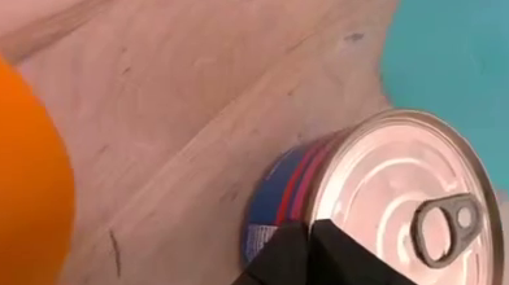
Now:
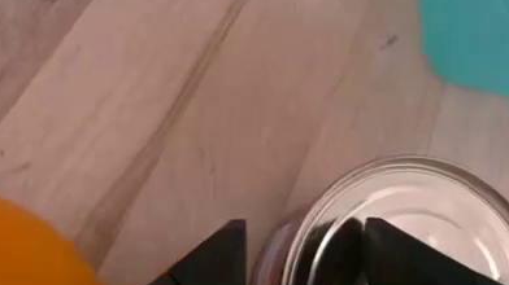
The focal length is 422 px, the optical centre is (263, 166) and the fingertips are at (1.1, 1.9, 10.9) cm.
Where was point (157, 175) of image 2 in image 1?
[64, 47]
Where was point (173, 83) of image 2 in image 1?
out of view
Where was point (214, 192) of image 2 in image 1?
[118, 95]
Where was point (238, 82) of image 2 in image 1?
out of view
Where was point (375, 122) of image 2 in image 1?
[312, 101]
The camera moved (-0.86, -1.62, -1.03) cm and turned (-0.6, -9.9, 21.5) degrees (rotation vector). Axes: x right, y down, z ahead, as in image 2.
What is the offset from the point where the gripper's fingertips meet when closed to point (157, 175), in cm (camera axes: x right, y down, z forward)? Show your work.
Match in image 1: (64, 47)
Lens distortion: small
Without the rotation = (64, 47) rotated by (0.6, 9.9, -21.5) degrees = (118, 114)
Parallax in y = 114 - 175 = -61 px
Pixels from centre = 114 - 166 = -52 px
Depth = (focal length · move down - pixels from centre · move ahead) / parallax = (422 · (-1.62) - (-52) · (-1.03)) / (-61) = (-683.64 - 53.56) / (-61) = -737.2 / (-61) = 12.1 cm
Right of the camera = (x - centre x) · depth / focal length = (157 - 263) · 12.1 / 422 = -3.0 cm
Down from the camera = (y - centre y) · depth / focal length = (175 - 166) · 12.1 / 422 = 0.3 cm
From the fingertips = (right, down, depth) - fingertips = (-3.0, 0.3, 12.1) - (1.1, 1.9, 10.9) = (-4.1, -1.6, 1.2) cm
Between the fingers? no
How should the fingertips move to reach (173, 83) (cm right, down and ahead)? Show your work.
Match in image 1: out of view, so can't triangulate
Depth by eye ≈ 12.9 cm
Right of the camera = (x - centre x) · depth / focal length = (173 - 263) · 12.9 / 422 = -2.8 cm
Down from the camera = (y - centre y) · depth / focal length = (83 - 166) · 12.9 / 422 = -2.5 cm
From the fingertips = (right, down, depth) - fingertips = (-2.8, -2.5, 12.9) - (1.1, 1.9, 10.9) = (-3.9, -4.4, 2.0) cm
Between the fingers? no
